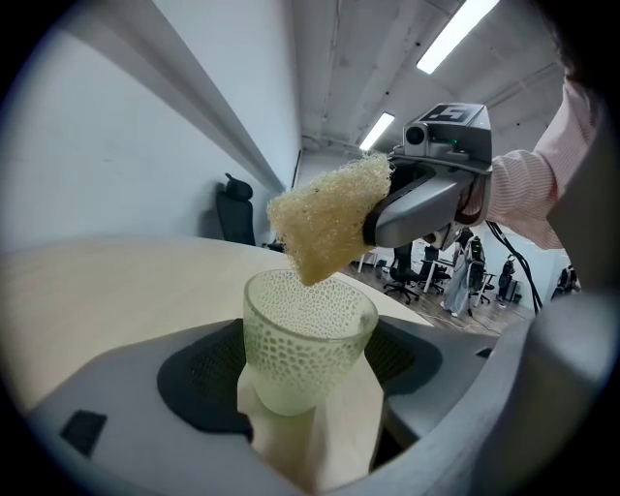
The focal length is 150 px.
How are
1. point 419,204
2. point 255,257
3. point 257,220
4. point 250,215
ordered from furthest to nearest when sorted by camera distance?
point 257,220
point 250,215
point 255,257
point 419,204

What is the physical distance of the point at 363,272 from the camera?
345.2 centimetres

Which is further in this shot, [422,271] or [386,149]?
[386,149]

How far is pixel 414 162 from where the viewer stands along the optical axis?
10.8 cm

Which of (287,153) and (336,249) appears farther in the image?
(287,153)

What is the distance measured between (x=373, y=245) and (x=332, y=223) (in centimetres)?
3.0

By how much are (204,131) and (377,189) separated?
1.09 metres

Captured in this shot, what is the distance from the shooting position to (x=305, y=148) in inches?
146.53

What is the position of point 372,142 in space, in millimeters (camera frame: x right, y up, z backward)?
(1307, 2069, -2416)

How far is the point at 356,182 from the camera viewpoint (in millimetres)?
68

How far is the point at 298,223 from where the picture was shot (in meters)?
0.07

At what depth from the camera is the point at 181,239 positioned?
467 mm

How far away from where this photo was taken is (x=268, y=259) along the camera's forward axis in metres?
0.49

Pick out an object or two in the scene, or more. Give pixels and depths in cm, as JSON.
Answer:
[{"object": "yellow sponge", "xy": [324, 218], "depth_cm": 6.9}]

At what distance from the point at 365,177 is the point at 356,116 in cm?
345.2

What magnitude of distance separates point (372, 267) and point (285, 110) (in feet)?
13.40

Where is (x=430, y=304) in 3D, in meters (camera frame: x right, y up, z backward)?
(2.134, -1.004, -1.987)

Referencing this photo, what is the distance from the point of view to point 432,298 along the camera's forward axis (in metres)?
2.22
